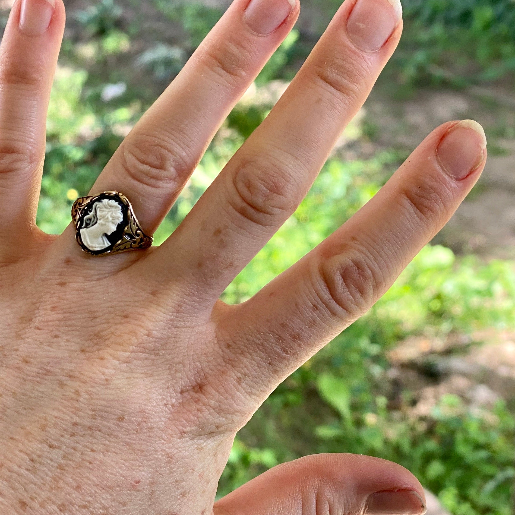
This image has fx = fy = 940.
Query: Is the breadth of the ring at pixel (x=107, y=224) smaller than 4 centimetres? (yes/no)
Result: Yes.
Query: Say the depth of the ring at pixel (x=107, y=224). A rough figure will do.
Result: 21 centimetres.
